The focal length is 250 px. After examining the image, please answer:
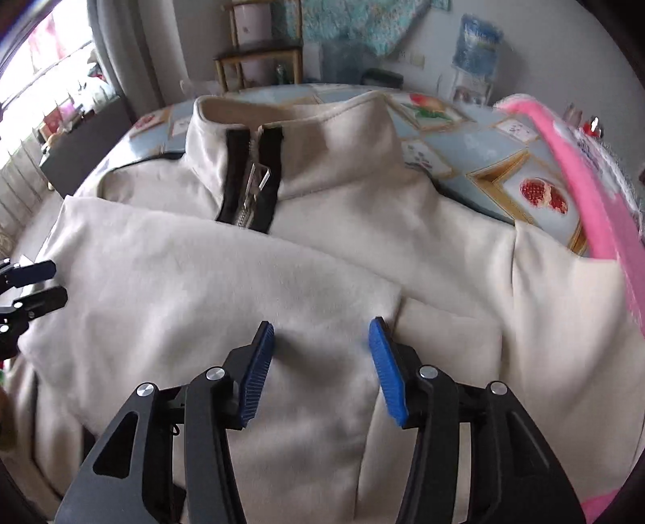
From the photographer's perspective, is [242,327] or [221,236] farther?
[221,236]

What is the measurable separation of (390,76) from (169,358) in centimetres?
160.1

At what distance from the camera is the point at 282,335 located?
11.8 centimetres

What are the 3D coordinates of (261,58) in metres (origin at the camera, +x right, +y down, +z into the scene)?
(-0.251, -0.904, 0.774)

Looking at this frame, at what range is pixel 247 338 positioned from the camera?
0.389ft

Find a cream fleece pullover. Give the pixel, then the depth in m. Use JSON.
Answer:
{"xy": [315, 282], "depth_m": 0.130}

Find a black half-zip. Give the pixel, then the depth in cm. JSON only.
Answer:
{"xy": [248, 189], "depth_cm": 16.3}

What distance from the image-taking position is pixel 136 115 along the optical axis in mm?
879

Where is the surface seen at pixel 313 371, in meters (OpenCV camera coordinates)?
(-0.003, 0.049, 0.109)

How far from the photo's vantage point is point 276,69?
1242mm

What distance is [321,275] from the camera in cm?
13.1

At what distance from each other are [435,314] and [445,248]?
55mm

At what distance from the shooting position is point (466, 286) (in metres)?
0.135

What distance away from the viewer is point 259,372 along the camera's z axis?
3.49 inches

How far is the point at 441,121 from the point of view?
256 mm

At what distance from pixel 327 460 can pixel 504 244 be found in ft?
0.563

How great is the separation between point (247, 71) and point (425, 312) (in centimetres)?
167.8

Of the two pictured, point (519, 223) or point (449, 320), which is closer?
point (449, 320)

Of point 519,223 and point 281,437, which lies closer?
point 281,437
